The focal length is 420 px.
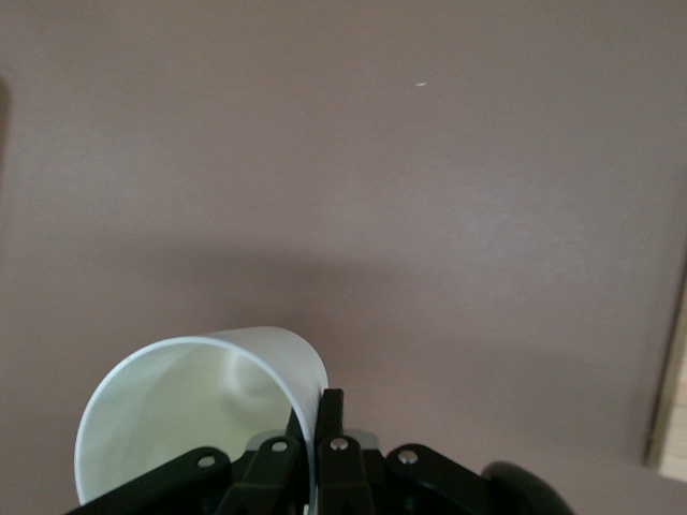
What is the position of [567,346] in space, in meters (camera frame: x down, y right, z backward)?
(0.068, 0.174, -0.325)

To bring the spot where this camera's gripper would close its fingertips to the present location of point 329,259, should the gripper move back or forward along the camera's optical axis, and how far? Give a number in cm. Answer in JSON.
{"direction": "forward", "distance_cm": 18.2}

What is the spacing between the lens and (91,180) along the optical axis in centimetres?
37.0

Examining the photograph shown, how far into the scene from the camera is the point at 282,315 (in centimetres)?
35.2

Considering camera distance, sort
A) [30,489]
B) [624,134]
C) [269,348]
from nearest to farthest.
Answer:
[269,348] < [624,134] < [30,489]

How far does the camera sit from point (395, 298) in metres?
0.34

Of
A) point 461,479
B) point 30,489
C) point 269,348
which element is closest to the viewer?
point 461,479

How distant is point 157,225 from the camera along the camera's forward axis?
36.4cm

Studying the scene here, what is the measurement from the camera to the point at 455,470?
0.10 metres

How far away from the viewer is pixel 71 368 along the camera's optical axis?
1.235 feet

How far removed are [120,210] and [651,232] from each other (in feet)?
1.44

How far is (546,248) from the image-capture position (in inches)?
12.81

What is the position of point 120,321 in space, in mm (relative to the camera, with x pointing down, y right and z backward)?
(56, -202, -370)

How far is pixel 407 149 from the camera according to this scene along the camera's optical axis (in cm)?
33.7

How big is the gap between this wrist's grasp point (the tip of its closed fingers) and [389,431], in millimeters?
203

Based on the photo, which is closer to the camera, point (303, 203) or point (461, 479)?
point (461, 479)

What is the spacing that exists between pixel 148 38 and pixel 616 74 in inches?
15.26

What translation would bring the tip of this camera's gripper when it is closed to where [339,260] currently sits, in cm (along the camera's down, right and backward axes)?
(-5.9, 0.5, -18.1)

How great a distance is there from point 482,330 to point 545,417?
85mm

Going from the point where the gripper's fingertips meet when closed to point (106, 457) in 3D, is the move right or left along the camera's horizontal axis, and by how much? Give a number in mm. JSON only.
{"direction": "left", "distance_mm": 67}

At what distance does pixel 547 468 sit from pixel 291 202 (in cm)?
29.9

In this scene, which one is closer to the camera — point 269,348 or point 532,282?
point 269,348

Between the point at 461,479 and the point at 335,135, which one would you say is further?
the point at 335,135

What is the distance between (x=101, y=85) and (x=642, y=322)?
494 mm

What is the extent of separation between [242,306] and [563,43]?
0.33 m

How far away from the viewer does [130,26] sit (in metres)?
0.36

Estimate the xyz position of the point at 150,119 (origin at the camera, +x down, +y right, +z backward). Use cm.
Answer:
(-12.3, -17.2, -36.2)
